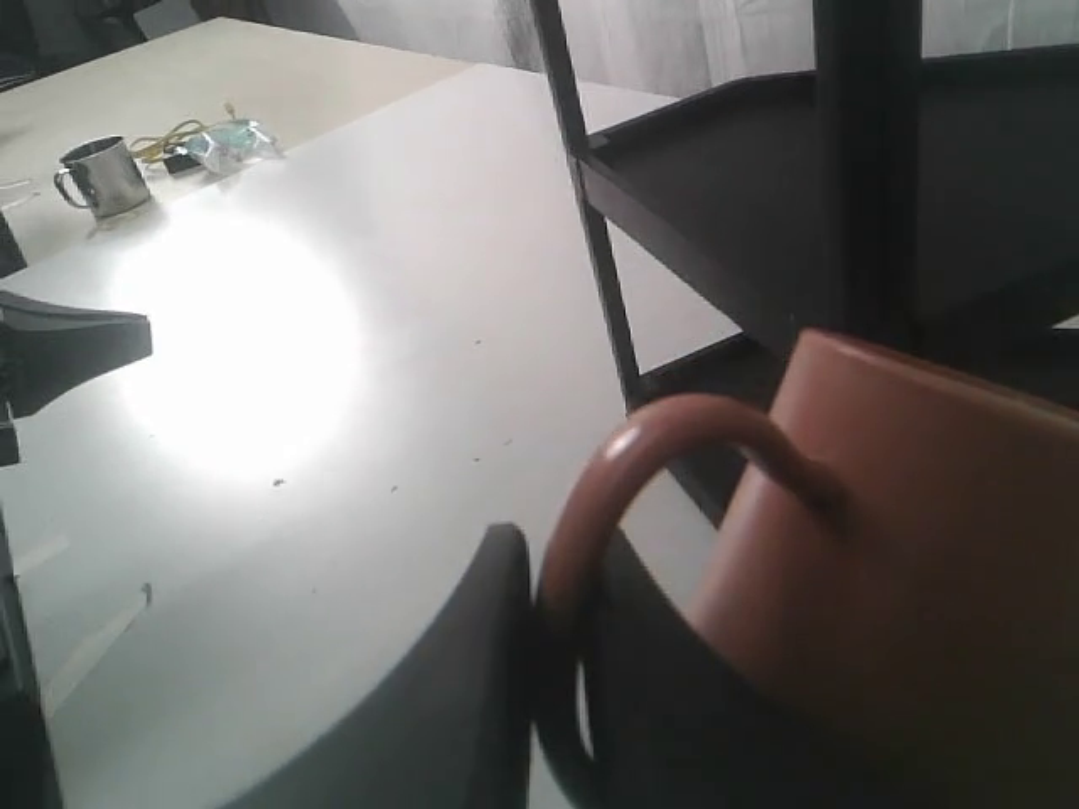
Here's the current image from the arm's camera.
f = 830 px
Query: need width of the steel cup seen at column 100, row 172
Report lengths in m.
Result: 0.104 m
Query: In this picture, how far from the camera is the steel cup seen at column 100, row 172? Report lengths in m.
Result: 1.127 m
